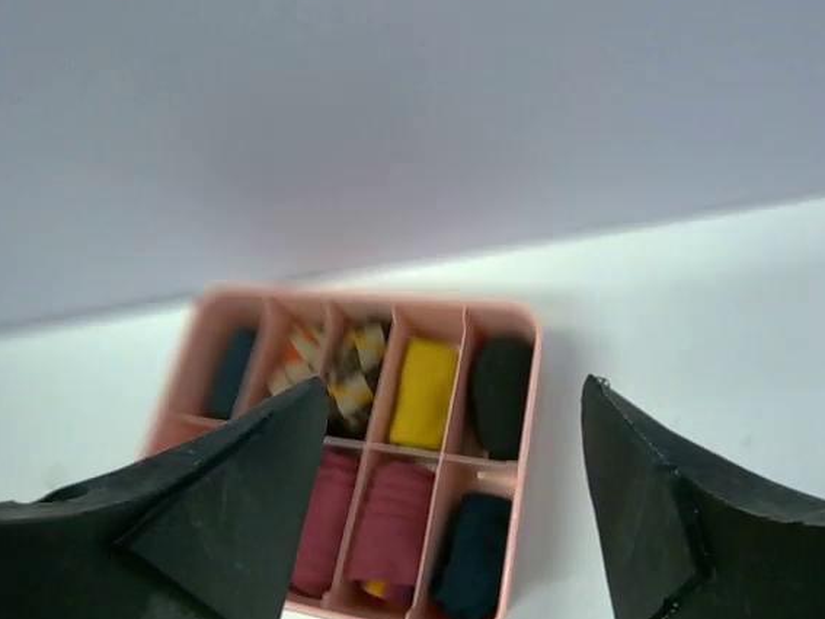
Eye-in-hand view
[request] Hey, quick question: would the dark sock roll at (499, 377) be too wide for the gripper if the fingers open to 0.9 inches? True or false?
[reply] true
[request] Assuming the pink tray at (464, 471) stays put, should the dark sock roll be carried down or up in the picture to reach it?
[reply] down
